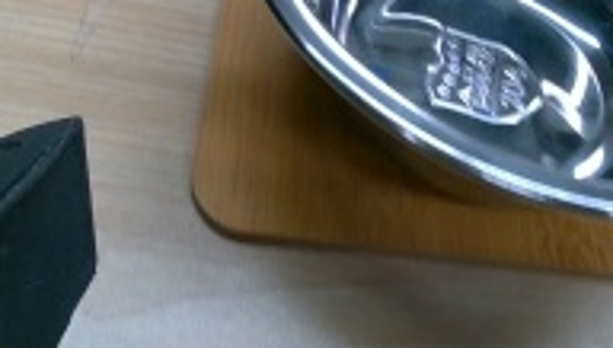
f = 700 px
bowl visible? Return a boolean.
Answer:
true
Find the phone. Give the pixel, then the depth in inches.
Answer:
no phone visible
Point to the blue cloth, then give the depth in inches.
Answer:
not in this picture
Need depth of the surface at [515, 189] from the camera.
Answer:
~4.5 inches
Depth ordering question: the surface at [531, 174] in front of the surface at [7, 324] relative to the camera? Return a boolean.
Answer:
false
